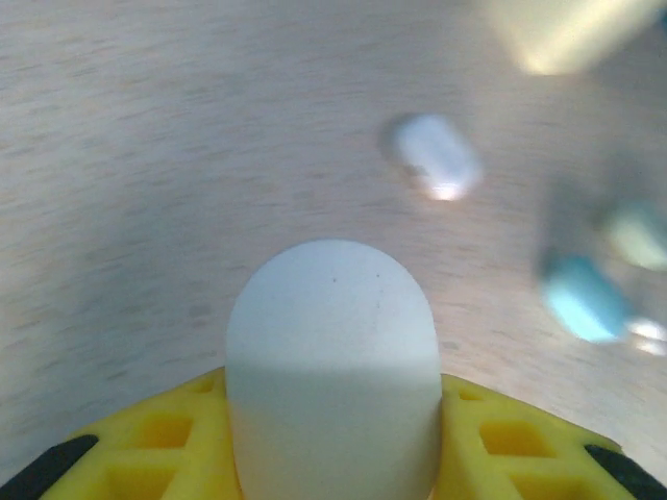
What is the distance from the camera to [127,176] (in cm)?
19.2

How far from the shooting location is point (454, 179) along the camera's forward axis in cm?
25.5

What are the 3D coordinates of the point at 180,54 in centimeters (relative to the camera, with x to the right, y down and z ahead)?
(-8.8, -11.2, 23.2)

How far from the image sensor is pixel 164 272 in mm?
183

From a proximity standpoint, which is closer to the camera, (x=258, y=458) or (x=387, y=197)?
(x=258, y=458)

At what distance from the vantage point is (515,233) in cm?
28.6

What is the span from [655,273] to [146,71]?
0.408 m

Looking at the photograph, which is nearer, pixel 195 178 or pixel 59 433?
pixel 59 433

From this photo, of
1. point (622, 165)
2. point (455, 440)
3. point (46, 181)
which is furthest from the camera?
point (622, 165)

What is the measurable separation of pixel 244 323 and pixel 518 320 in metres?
0.229

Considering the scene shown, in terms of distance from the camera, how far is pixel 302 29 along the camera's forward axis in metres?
0.280

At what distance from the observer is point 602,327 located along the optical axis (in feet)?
0.817

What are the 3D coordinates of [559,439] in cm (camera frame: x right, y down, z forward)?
(3.4, 2.9, 6.1)

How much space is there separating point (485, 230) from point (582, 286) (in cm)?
6.8

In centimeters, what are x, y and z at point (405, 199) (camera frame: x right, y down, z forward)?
(4.6, -3.2, 25.7)

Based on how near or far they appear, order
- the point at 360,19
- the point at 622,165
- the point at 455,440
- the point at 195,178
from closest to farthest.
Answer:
the point at 455,440, the point at 195,178, the point at 360,19, the point at 622,165

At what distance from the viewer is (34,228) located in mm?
169

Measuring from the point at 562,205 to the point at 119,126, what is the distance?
31.5 centimetres

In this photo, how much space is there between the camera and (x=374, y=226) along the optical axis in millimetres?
239

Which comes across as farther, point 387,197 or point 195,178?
point 387,197

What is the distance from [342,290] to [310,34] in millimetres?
260

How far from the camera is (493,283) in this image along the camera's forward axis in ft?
0.852

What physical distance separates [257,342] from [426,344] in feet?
0.102
